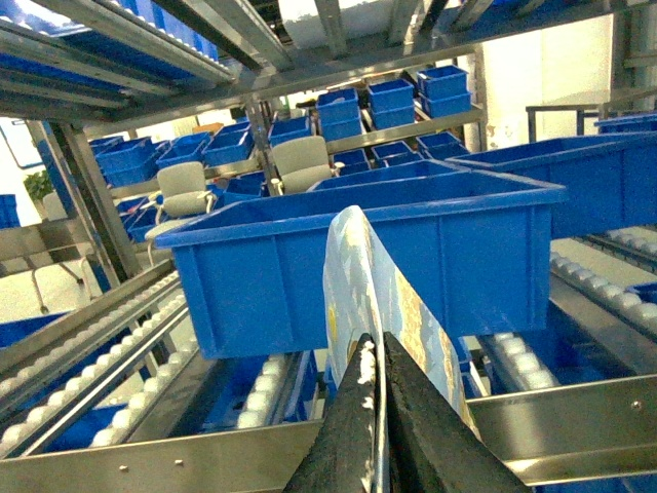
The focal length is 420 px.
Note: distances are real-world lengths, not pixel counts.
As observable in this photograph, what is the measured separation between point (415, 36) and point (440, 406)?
114.9 centimetres

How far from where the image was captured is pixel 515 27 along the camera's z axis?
1.045 m

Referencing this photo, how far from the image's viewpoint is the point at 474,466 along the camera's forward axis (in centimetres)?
6.1

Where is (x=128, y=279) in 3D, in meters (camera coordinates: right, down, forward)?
(-0.577, 0.069, 1.119)

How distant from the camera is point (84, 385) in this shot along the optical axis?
0.618 m

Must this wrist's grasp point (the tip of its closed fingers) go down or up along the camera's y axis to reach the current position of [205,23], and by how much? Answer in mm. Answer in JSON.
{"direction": "up", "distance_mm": 430}

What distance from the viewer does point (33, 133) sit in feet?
3.407

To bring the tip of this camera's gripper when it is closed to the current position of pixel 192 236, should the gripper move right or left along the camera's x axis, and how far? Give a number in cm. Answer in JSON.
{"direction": "left", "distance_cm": 18.4}

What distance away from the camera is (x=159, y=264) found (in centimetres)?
123.8

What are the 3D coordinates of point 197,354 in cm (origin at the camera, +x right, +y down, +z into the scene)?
(-21.9, 15.4, 63.1)

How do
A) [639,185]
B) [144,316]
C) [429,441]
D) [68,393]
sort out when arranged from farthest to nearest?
[144,316]
[639,185]
[68,393]
[429,441]

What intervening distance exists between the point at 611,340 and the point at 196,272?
512 millimetres

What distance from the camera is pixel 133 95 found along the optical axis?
3.572ft

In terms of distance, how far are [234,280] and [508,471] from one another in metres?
0.486

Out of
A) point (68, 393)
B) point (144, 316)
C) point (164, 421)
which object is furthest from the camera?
point (144, 316)

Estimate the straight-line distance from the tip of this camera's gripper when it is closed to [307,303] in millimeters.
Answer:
427

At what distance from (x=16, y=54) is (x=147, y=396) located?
0.560 metres

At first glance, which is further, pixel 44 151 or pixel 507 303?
pixel 44 151

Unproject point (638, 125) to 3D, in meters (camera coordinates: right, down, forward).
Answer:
(0.723, -0.314, 1.001)

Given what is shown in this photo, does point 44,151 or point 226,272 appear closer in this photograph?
point 226,272

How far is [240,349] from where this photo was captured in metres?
0.547

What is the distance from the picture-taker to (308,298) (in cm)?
52.1

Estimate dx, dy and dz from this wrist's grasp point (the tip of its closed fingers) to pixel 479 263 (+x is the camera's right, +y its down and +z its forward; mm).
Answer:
(157, -12, 391)

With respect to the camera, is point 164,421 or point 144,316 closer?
point 164,421

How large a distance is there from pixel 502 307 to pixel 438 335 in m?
0.384

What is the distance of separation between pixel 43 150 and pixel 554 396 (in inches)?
49.63

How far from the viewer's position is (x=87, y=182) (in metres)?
1.068
